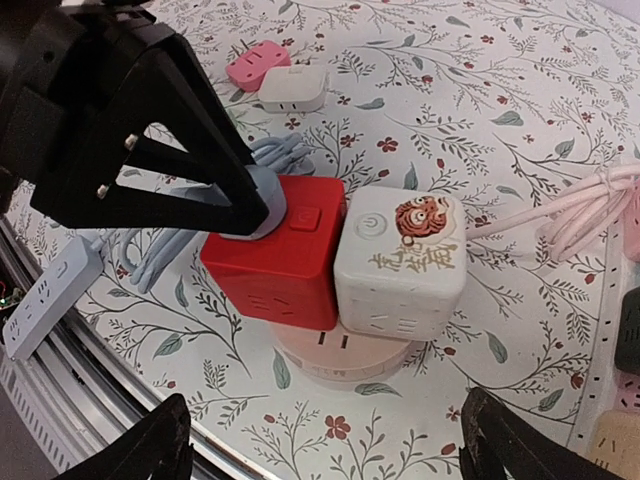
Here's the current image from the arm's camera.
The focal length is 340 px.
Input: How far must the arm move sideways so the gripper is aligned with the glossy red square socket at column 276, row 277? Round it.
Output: Approximately 2 cm to the left.
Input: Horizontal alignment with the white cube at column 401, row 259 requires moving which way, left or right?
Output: Hmm, right.
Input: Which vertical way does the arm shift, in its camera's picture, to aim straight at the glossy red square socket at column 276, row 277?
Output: Go up to aim at the glossy red square socket at column 276, row 277.
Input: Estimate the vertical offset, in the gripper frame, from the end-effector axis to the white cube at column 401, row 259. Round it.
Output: The gripper's vertical error to the white cube at column 401, row 259, expressed in its own frame, is 2 cm up.
